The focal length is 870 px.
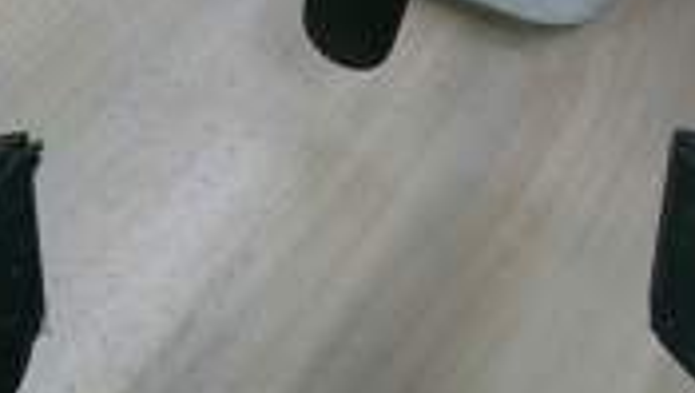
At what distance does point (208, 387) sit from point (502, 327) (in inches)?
1.89

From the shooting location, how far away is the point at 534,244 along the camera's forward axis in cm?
15.1

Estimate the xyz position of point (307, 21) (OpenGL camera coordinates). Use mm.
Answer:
(-6, 27, -132)

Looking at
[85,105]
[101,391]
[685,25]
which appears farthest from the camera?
[685,25]

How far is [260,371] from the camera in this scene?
0.446ft

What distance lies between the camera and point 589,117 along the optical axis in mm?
164

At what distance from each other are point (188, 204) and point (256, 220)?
12 mm

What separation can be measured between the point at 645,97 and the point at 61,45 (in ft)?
0.367

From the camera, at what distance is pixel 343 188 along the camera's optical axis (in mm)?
152

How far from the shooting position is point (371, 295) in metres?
0.144

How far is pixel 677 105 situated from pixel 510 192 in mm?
40

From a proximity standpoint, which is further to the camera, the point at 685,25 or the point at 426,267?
the point at 685,25

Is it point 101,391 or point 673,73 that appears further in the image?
point 673,73

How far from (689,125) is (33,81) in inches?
4.83

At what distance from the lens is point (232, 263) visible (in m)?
0.144

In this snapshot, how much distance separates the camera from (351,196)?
151mm

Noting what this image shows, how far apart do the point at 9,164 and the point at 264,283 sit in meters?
0.064

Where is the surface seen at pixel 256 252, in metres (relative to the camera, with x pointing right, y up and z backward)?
(-0.015, -0.009, -0.145)

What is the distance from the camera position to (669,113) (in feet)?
0.547

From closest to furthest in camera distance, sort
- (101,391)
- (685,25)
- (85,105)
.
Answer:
(101,391), (85,105), (685,25)

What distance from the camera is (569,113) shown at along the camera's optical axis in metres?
0.165

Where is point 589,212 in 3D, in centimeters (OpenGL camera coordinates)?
(4.2, -0.2, -15.5)

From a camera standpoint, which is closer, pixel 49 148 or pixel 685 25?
pixel 49 148
